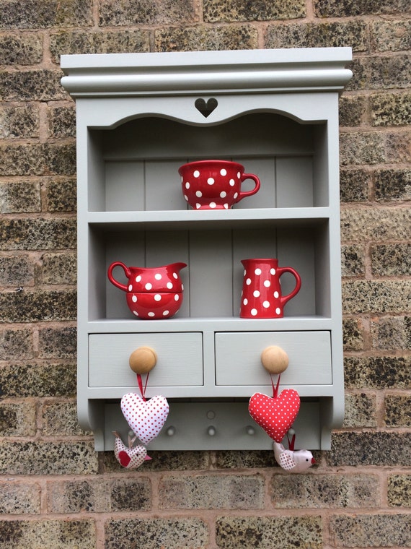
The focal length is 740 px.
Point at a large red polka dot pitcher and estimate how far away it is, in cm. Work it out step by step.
Position in the image: (264, 289)
Edges: (257, 318), (272, 259)
Span in the image = √((272 - 257)² + (318 - 259)²) = 61 px
Physical span ≈ 11.1 cm
Depth = focal length · physical span / span in the image = 740 · 11.1 / 61 = 134.7 cm
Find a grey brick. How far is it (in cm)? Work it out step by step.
Position in the image: (325, 490)
Edges: (270, 490), (378, 490)
Span in the image = 378 - 270 = 108 px
Physical span ≈ 21.4 cm
Depth = focal length · physical span / span in the image = 740 · 21.4 / 108 = 146.6 cm
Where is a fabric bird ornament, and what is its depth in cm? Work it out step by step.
Position in the image: (293, 459)
Edges: (274, 452), (311, 464)
Span in the image = √((311 - 274)² + (464 - 452)²) = 39 px
Physical span ≈ 7.3 cm
Depth = focal length · physical span / span in the image = 740 · 7.3 / 39 = 138.5 cm
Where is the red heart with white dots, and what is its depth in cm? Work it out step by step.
Position in the image: (275, 412)
Edges: (253, 419), (299, 403)
Span in the image = √((299 - 253)² + (419 - 403)²) = 49 px
Physical span ≈ 8.5 cm
Depth = focal length · physical span / span in the image = 740 · 8.5 / 49 = 128.4 cm
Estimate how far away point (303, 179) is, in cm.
145.7
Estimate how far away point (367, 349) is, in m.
1.471
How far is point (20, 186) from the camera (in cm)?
150.1
